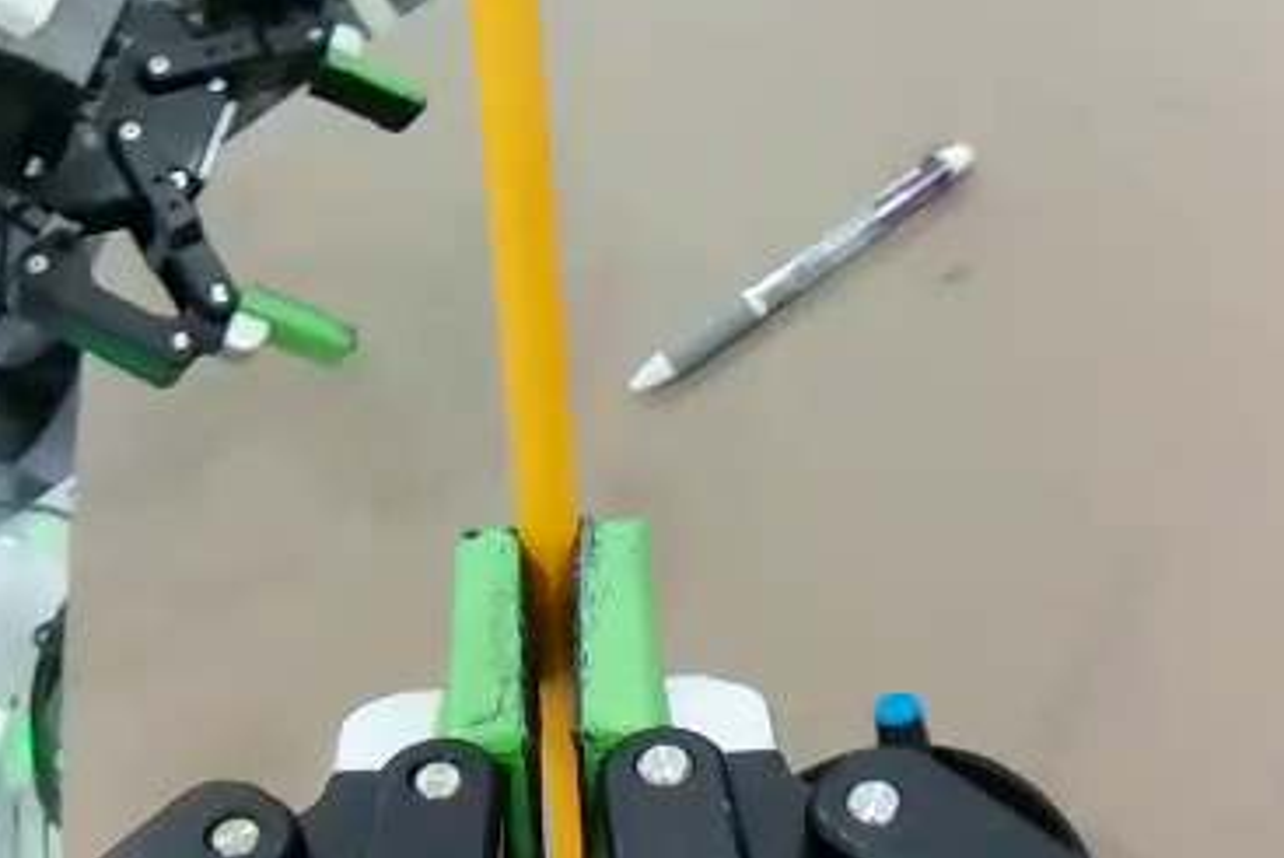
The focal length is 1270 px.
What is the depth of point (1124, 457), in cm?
33.0
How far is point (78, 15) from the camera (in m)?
0.332
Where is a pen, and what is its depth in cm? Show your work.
Position in the image: (792, 281)
Edges: (636, 391), (968, 151)
Apparent span = √((968 - 636)² + (391 - 151)²) = 410 px
Actual span ≈ 14.0 cm
Depth = focal length × actual span / apparent span = 1270 × 14.0 / 410 = 43.4 cm
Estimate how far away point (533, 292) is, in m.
0.134
